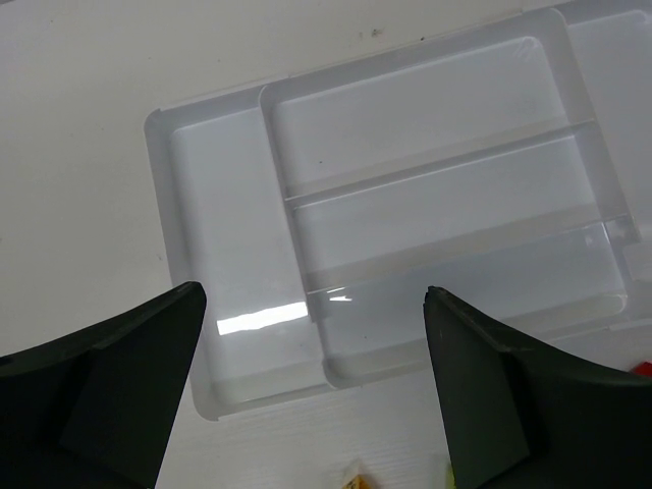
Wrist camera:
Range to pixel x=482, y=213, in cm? ~35.0 cm
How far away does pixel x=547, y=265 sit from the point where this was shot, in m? ~0.340 m
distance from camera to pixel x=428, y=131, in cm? ~36.1 cm
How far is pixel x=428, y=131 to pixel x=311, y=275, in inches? ~6.6 in
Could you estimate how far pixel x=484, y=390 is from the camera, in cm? ~9.0 cm
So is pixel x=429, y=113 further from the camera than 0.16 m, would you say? yes
